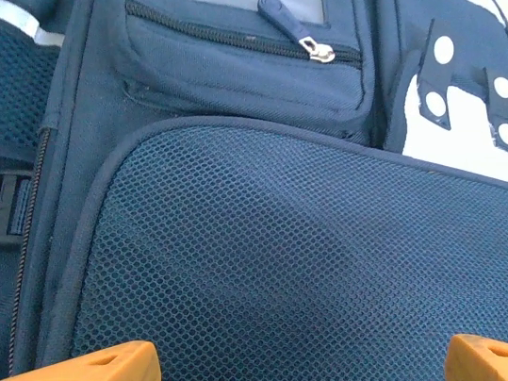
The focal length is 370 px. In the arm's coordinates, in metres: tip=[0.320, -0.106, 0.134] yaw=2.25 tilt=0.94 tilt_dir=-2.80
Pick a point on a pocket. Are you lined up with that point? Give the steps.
Pocket: at (193, 57)
Spot straight below the gripper: (254, 360)
Offset right in the image ≈ -0.034 m
Offset up in the image ≈ 0.122 m
Image right, in the arm's axes = (cos(yaw), sin(yaw)) = (cos(2.25), sin(2.25)) = (-0.628, 0.778)
Image up, in the arm's axes = (-sin(yaw), cos(yaw)) = (-0.778, -0.628)
Move = offset right * image right + offset up * image up = -0.034 * (-0.628, 0.778) + 0.122 * (-0.778, -0.628) = (-0.074, -0.103) m
Goal = tip + move = (0.320, -0.106) + (-0.074, -0.103) = (0.246, -0.209) m
Length of the move = sqrt((-0.074)^2 + (-0.103)^2) = 0.127 m
Lined up (within 0.02 m)? 0.127 >= 0.02, so no
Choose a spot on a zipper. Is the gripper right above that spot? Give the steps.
Zipper: at (344, 55)
Spot straight below the gripper: (254, 360)
Offset right in the image ≈ 0.039 m
Offset up in the image ≈ 0.149 m
Image right, in the arm's axes = (cos(yaw), sin(yaw)) = (cos(2.25), sin(2.25)) = (-0.628, 0.778)
Image up, in the arm's axes = (-sin(yaw), cos(yaw)) = (-0.778, -0.628)
Move = offset right * image right + offset up * image up = 0.039 * (-0.628, 0.778) + 0.149 * (-0.778, -0.628) = (-0.140, -0.063) m
Goal = tip + move = (0.320, -0.106) + (-0.140, -0.063) = (0.180, -0.169) m
Length of the move = sqrt((-0.140)^2 + (-0.063)^2) = 0.154 m
Lined up (within 0.02 m)? 0.154 >= 0.02, so no
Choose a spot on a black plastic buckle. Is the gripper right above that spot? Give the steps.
Black plastic buckle: at (13, 182)
Spot straight below the gripper: (254, 360)
Offset right in the image ≈ -0.096 m
Offset up in the image ≈ 0.070 m
Image right, in the arm's axes = (cos(yaw), sin(yaw)) = (cos(2.25), sin(2.25)) = (-0.628, 0.778)
Image up, in the arm's axes = (-sin(yaw), cos(yaw)) = (-0.778, -0.628)
Move = offset right * image right + offset up * image up = -0.096 * (-0.628, 0.778) + 0.070 * (-0.778, -0.628) = (0.006, -0.119) m
Goal = tip + move = (0.320, -0.106) + (0.006, -0.119) = (0.326, -0.225) m
Length of the move = sqrt(0.006^2 + (-0.119)^2) = 0.119 m
Lined up (within 0.02 m)? 0.119 >= 0.02, so no
